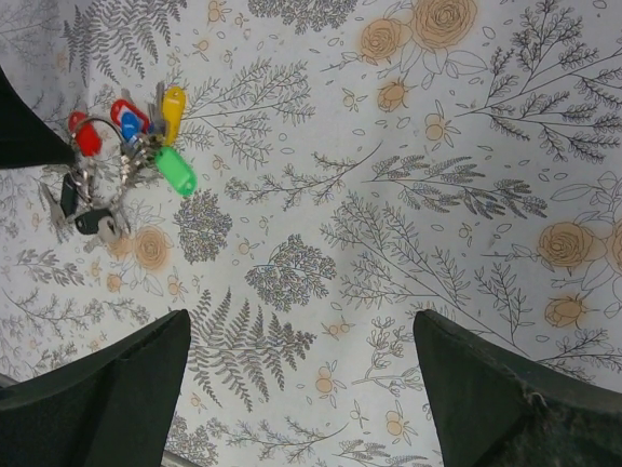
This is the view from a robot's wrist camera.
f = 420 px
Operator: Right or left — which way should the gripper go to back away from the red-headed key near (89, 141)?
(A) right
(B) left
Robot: (A) right
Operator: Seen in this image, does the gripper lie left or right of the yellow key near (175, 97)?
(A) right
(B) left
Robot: (A) right
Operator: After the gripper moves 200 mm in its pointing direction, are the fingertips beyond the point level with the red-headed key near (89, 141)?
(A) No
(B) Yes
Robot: (A) No
